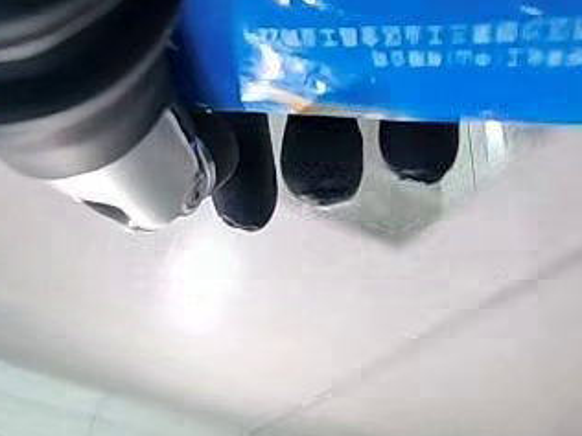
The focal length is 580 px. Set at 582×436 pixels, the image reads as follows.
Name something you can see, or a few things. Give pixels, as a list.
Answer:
- tube [487,4]

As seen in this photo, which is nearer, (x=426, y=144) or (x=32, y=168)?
(x=32, y=168)

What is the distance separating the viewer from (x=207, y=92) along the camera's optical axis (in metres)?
0.107

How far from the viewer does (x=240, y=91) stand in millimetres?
106

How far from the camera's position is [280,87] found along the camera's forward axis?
0.339ft

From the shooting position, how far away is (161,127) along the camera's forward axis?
0.317 feet

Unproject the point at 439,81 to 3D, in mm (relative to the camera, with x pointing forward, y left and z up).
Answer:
(91, -23, 22)

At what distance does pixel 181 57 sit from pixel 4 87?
0.039 meters

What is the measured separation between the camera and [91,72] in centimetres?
7.3

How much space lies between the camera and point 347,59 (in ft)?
0.312

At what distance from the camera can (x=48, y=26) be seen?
0.062 meters

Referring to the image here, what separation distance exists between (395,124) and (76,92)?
0.082 meters

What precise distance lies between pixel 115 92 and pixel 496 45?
0.055 m

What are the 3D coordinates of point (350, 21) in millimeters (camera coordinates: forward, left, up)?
(90, -9, 31)

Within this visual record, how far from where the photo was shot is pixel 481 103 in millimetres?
90
